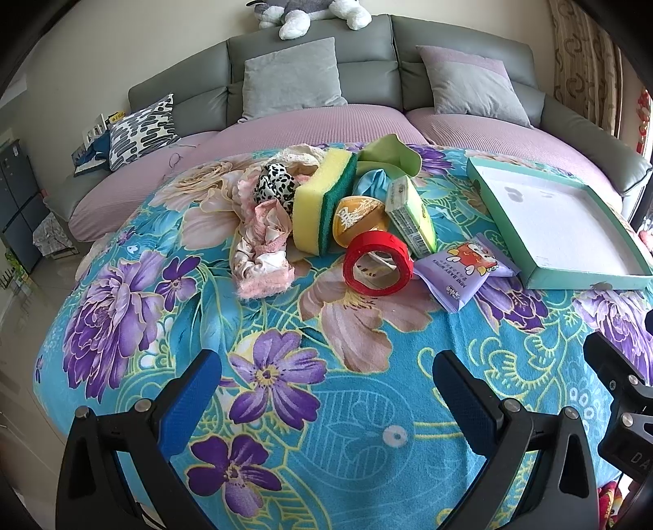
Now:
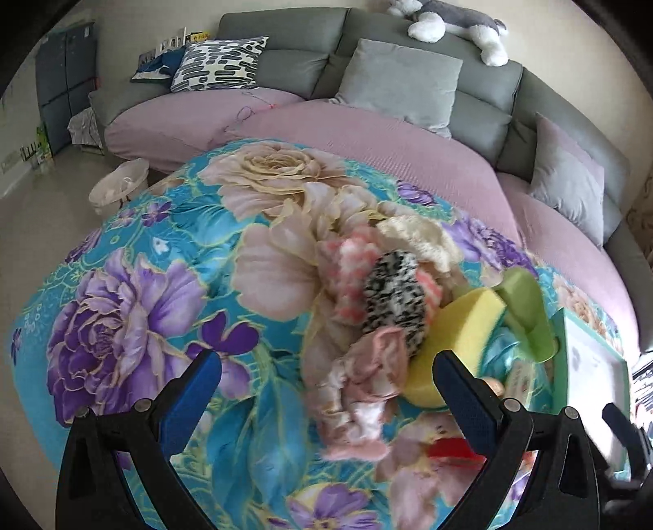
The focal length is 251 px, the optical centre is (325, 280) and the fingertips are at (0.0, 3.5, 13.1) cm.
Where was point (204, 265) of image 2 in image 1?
[163, 245]
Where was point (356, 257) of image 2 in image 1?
[248, 186]
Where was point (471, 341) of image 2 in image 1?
[323, 178]
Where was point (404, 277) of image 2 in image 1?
[274, 176]
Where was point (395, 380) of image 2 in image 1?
[280, 229]
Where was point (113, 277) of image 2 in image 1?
[104, 279]
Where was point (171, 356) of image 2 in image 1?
[146, 298]
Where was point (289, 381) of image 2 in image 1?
[223, 275]
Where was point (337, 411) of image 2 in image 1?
[244, 262]
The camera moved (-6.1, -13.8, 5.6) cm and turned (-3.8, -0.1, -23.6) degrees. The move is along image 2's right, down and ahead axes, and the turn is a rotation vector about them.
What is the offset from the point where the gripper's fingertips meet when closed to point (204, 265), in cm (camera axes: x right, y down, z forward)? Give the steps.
In image 1: (163, 245)
Lens distortion: too large to triangulate
Depth ≈ 22.9 cm
Right of the camera ≈ -12.0 cm
Down from the camera ≈ -1.5 cm
From the fingertips = (right, down, depth) − fingertips = (-12.0, -1.5, 22.9) − (0.0, 3.5, 13.1) = (-12.0, -5.0, 9.8) cm
Would the fingertips close on that exact spot? no
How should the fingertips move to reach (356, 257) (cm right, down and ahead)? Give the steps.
In image 1: (248, 186)
Lens distortion: too large to triangulate
Depth ≈ 21.0 cm
Right of the camera = (x − centre x) × depth ÷ focal length = (356 − 325) × 21.0 ÷ 251 = 2.6 cm
Down from the camera = (y − centre y) × depth ÷ focal length = (257 − 280) × 21.0 ÷ 251 = -1.9 cm
From the fingertips = (right, down, depth) − fingertips = (2.6, -1.9, 21.0) − (0.0, 3.5, 13.1) = (2.6, -5.4, 7.9) cm
Would the fingertips close on that exact spot? no
